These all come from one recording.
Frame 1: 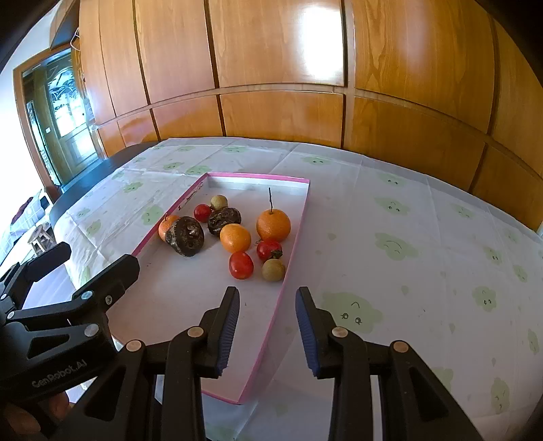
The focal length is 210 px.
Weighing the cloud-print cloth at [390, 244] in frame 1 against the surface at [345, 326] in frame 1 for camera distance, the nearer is the surface at [345, 326] in frame 1.
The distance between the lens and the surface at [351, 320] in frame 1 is 7.2 inches.
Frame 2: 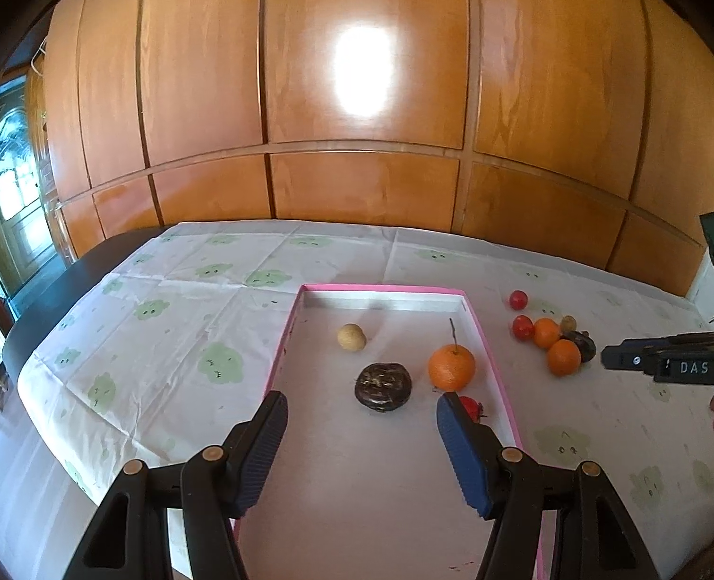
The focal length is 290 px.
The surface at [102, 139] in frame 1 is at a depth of 38.9 inches.
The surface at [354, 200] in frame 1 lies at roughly 12.5 inches from the camera.
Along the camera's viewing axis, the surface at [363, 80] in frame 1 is 13.1 inches out.
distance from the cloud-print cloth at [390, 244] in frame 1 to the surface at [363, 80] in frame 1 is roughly 14.9 inches
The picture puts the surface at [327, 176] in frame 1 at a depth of 14.7 inches.
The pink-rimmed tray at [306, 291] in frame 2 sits 12.7 inches from the camera.
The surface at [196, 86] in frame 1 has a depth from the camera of 20.4 inches.
